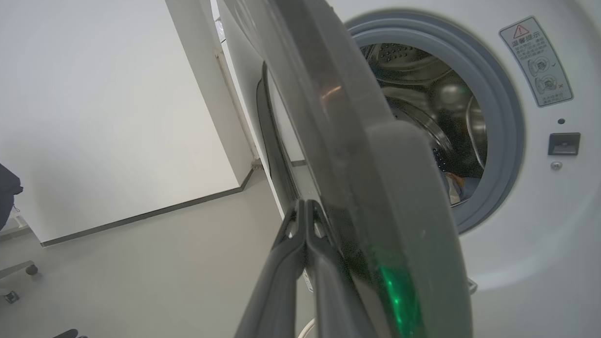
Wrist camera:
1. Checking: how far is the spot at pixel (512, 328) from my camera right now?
27.8 centimetres
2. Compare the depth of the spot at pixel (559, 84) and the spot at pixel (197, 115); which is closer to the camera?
The spot at pixel (559, 84)
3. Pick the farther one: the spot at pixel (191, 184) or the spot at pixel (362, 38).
The spot at pixel (191, 184)
